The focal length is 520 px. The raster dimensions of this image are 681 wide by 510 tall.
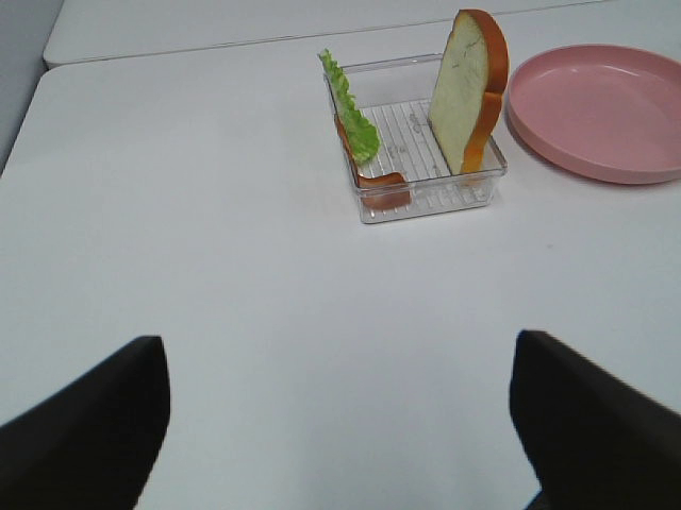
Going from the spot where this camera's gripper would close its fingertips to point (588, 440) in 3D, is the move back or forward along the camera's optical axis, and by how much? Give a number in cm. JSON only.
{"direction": "back", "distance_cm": 3.1}

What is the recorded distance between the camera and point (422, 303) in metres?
0.419

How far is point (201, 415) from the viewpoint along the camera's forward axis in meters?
0.365

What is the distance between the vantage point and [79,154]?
555 mm

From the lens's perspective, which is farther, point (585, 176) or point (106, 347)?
point (585, 176)

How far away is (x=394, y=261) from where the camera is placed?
449 millimetres

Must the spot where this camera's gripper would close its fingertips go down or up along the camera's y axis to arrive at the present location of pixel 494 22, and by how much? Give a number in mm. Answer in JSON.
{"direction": "up", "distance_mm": 202}

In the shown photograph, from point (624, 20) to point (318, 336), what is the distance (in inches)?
23.78

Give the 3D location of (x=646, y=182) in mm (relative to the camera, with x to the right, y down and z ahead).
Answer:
(281, -45, 484)

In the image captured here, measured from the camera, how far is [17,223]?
1.614ft

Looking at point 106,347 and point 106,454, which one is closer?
point 106,454

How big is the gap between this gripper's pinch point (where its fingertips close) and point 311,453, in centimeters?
25.3

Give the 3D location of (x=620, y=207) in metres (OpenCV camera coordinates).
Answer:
(0.255, -0.022, 0.479)

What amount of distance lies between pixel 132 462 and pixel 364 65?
1.677 feet

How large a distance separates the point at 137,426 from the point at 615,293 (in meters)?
0.409

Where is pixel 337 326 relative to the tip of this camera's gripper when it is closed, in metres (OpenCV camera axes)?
(0.000, 0.042, 0.287)

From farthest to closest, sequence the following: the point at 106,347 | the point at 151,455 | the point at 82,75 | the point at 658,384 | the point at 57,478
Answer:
the point at 82,75 → the point at 106,347 → the point at 658,384 → the point at 151,455 → the point at 57,478

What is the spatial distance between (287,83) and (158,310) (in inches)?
12.90

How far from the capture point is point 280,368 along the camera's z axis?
0.387 m

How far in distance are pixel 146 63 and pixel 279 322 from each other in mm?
429

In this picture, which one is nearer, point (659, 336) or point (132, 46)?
point (659, 336)

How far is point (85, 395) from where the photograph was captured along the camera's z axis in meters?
0.089

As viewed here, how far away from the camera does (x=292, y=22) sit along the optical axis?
0.723 metres

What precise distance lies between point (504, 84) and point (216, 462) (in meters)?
0.356

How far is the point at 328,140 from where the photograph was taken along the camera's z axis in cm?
55.7

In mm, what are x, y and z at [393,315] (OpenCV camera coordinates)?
(43, 66, 414)

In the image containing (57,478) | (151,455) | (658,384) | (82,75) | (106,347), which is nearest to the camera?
(57,478)
